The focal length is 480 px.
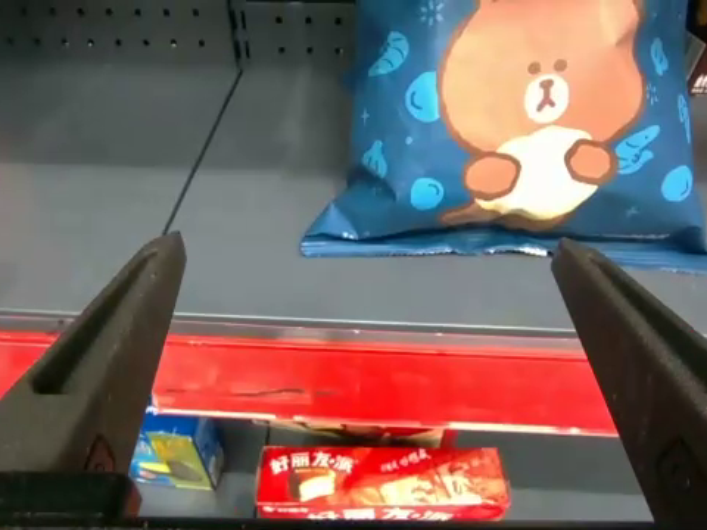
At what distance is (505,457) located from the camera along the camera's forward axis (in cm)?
61.8

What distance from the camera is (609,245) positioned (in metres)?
0.259

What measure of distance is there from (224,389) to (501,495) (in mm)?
374

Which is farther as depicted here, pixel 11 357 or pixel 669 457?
pixel 11 357

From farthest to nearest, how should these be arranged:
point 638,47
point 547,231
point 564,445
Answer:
1. point 564,445
2. point 547,231
3. point 638,47

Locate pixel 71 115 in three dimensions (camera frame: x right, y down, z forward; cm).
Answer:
(-20.0, -10.6, 33.4)

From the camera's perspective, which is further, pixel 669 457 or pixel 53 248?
pixel 53 248

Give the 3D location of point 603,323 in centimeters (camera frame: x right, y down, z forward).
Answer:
(5.1, 1.2, 10.1)

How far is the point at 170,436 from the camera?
1.571 ft

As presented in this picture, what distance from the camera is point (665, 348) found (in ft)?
0.286

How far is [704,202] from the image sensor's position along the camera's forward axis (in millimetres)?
295

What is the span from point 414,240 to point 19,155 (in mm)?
255

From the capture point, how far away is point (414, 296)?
9.22 inches

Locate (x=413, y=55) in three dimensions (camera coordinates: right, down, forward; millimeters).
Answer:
(26, -91, 210)

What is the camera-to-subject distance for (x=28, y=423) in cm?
6.7

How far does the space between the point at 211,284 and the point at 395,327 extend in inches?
3.65

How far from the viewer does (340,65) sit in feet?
1.257

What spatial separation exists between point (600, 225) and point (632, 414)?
170 millimetres

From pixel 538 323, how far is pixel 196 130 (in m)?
0.248

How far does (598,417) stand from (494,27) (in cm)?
18.0

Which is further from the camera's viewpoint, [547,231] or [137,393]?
[547,231]

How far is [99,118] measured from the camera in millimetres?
331

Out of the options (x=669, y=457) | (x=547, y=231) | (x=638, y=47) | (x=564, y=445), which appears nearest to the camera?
(x=669, y=457)
